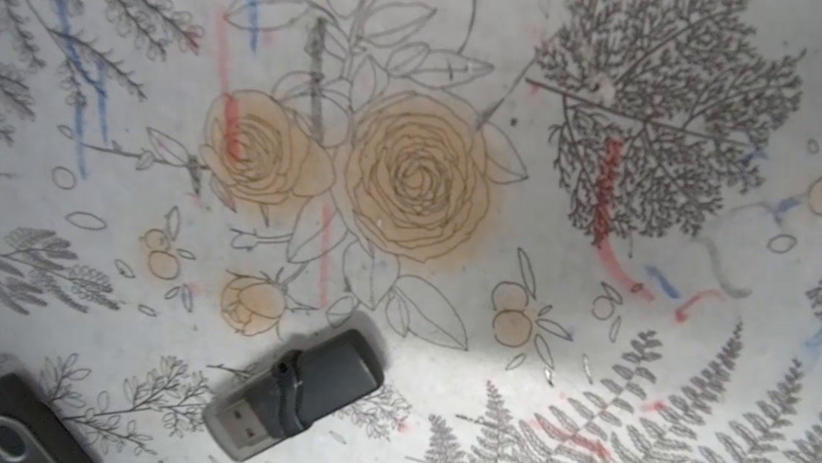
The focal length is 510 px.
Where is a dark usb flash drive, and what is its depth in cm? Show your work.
Position in the image: (332, 374)
Edges: (275, 362), (310, 425)
Size in pixels = sqrt((310 - 275)^2 + (425 - 362)^2) = 72 px
Actual size: about 1.9 cm
Depth = focal length * actual size / size in pixels = 510 * 1.9 / 72 = 13.5 cm
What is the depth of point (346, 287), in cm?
13.8
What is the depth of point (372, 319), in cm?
14.0
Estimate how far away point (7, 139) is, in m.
0.134
